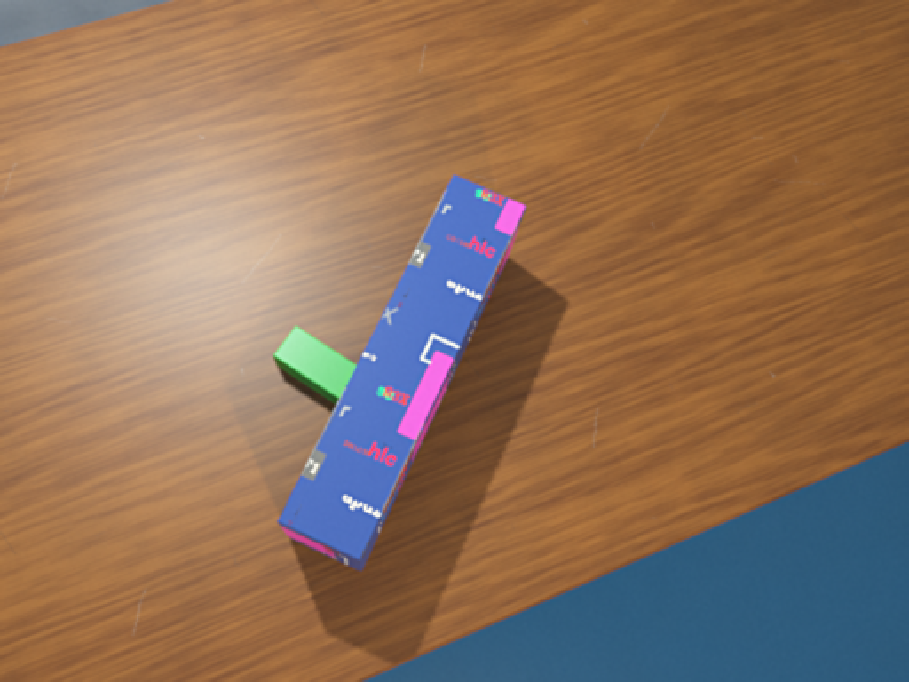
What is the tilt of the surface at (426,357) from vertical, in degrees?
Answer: about 90 deg
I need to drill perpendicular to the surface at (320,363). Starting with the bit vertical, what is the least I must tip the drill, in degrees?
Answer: about 0 deg
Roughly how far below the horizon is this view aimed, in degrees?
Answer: about 71 deg
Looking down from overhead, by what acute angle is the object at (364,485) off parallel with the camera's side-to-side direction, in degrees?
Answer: about 66 deg
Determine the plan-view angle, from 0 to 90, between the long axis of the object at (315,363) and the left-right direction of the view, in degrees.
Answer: about 33 deg
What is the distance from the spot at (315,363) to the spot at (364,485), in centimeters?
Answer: about 12 centimetres
